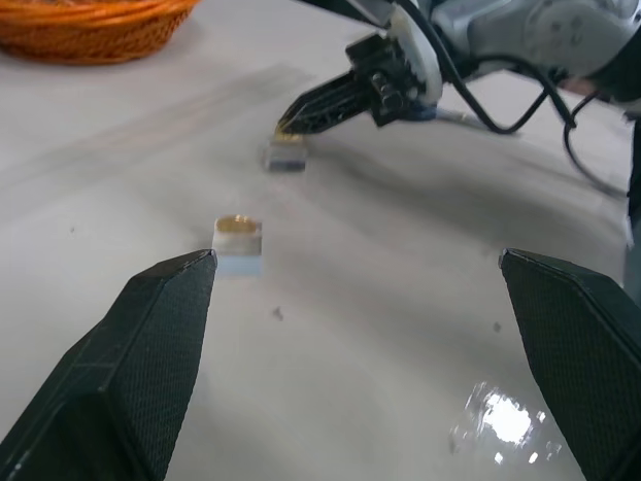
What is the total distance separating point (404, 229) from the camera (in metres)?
0.29

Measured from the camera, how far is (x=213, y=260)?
10.1 centimetres

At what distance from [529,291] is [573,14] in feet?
0.80

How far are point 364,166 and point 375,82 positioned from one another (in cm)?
7.6

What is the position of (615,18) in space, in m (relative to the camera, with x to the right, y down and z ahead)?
(0.178, -0.134, 0.242)

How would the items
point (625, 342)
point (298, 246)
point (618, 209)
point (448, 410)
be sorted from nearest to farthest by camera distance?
point (625, 342)
point (448, 410)
point (298, 246)
point (618, 209)

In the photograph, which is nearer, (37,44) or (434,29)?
(434,29)

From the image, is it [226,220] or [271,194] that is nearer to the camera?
[226,220]

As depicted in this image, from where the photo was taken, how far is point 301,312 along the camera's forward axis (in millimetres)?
228

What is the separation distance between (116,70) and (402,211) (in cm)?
33.0

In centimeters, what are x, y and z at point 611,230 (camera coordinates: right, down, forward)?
(24.4, -0.9, 33.8)

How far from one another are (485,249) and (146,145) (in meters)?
0.27

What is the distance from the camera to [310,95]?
30.7 cm

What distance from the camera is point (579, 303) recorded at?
0.07 metres

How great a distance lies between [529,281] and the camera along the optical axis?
0.288 ft

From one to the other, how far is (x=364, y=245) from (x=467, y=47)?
155 mm

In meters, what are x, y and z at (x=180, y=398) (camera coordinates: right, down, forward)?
(-0.026, 0.029, 0.076)

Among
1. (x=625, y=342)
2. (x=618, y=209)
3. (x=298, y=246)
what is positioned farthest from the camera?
(x=618, y=209)

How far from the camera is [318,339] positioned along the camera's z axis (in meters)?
0.22

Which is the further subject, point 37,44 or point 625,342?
point 37,44

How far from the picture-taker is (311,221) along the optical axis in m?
0.28

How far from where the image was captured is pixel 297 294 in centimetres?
23.7
